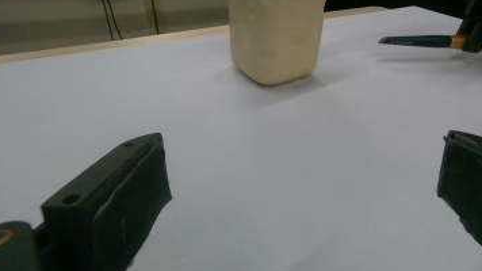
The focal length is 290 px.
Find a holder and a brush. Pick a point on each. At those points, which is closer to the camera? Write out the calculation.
Holder: at (278, 23), depth ≈ 27.2 cm
Brush: at (433, 41), depth ≈ 37.6 cm
Comparison: 27.2 < 37.6
Closer to the camera: holder
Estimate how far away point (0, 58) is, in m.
0.380
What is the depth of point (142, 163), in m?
0.078
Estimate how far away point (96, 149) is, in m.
0.221
